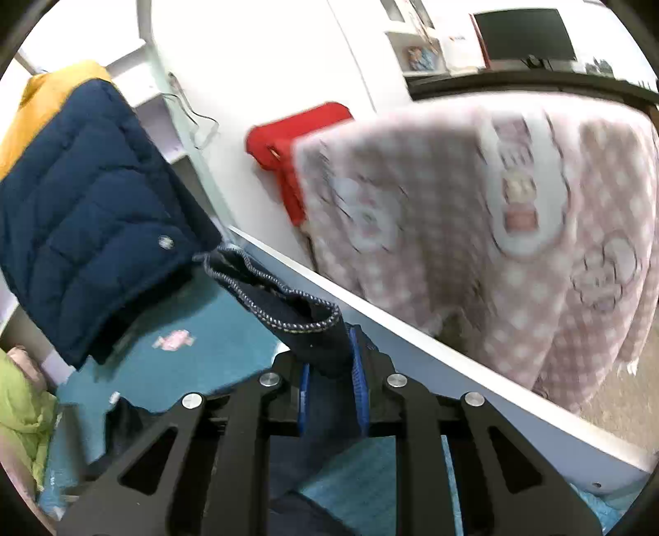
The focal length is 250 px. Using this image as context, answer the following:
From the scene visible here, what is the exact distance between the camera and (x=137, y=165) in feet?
1.475

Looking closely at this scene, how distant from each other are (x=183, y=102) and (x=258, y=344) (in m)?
0.996

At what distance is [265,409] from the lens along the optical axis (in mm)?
69

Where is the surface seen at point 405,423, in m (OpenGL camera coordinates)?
(0.022, -0.044, -0.060)

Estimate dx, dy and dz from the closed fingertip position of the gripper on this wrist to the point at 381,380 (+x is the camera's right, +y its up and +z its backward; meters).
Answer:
(0.017, -0.003, 0.047)

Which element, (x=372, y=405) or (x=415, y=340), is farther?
(x=415, y=340)

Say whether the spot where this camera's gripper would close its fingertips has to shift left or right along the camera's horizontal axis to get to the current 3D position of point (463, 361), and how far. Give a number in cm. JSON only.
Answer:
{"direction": "right", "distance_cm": 12.4}

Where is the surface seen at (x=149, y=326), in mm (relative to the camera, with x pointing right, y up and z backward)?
(-630, -202, -710)

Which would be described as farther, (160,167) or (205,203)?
(205,203)

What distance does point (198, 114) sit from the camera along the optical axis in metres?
0.819

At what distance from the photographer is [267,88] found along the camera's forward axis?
94.4 cm

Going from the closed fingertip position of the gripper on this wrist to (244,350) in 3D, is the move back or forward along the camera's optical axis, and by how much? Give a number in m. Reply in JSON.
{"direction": "forward", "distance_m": 0.326}

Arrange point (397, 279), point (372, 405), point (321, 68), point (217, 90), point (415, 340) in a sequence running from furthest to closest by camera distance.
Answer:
point (321, 68) → point (217, 90) → point (397, 279) → point (415, 340) → point (372, 405)

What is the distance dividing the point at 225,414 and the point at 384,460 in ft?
0.788

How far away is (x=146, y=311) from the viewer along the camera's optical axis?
81.9cm

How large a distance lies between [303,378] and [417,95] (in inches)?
60.22

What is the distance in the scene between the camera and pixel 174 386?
43.7 centimetres

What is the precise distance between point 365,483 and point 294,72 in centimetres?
146.1

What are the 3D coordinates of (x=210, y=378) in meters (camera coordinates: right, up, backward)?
(-0.233, -0.215, -0.425)

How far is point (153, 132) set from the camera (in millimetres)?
691

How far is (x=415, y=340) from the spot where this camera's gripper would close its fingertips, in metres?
0.146

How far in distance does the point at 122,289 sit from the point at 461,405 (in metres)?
0.774

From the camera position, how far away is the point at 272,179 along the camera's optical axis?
1.110 metres

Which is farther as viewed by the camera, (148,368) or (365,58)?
(365,58)

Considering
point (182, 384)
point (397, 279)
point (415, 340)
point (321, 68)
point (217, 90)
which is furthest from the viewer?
point (321, 68)

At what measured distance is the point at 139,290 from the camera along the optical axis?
1.782 ft

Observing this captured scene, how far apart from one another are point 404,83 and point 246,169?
40.14 inches
